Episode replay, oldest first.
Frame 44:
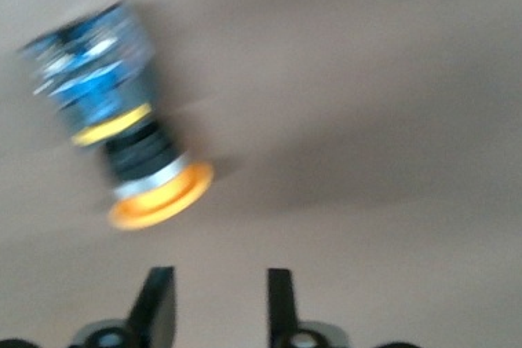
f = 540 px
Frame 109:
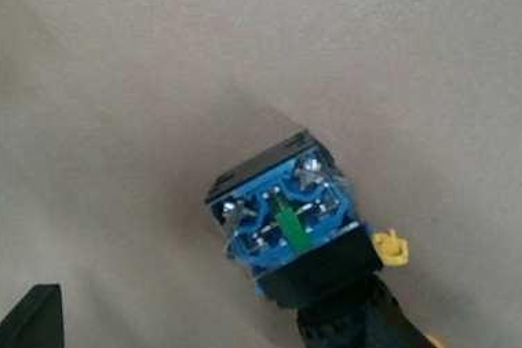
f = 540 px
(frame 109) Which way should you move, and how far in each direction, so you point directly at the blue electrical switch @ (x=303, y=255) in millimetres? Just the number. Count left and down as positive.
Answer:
-22, -25
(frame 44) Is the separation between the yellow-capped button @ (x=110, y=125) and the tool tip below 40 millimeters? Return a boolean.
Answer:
false
